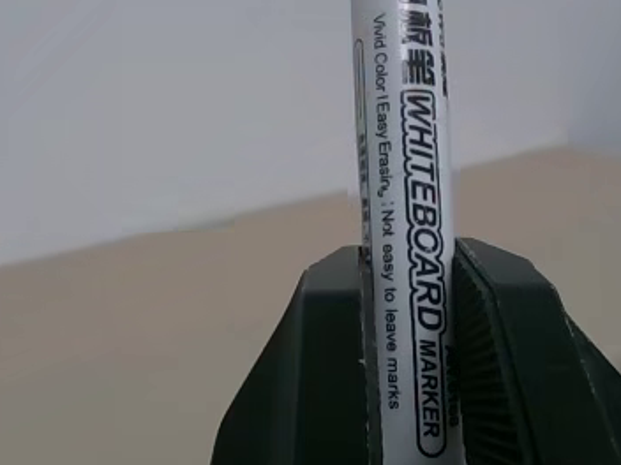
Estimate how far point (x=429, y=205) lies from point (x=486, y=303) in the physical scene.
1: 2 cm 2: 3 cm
1
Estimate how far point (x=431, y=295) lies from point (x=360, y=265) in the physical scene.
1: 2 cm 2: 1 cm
2
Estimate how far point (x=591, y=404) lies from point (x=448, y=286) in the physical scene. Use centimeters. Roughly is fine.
3 cm.
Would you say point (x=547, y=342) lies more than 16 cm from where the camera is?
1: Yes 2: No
2
